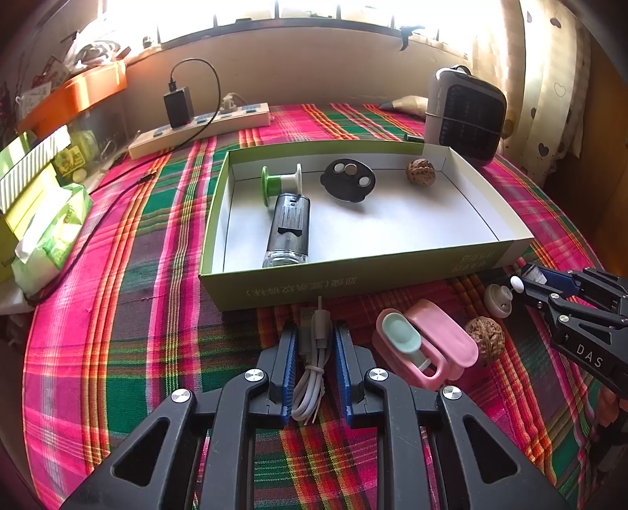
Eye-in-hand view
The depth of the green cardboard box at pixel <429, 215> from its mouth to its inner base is 3.3 cm.
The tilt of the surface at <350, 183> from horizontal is 33°.
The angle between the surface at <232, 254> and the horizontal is 3°.
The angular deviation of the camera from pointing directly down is 41°.
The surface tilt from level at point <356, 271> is 89°.
